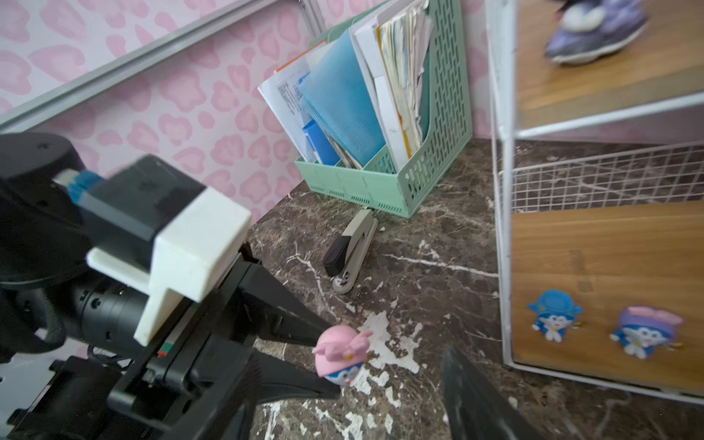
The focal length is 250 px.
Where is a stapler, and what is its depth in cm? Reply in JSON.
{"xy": [343, 259], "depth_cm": 37.9}
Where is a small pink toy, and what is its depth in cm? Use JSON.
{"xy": [341, 349], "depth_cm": 12.8}
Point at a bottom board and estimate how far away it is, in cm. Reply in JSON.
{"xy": [622, 257], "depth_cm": 26.1}
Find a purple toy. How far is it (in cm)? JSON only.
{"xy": [636, 329], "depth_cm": 19.2}
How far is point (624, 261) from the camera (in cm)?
25.7
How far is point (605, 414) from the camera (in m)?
0.202
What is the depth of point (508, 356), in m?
0.245
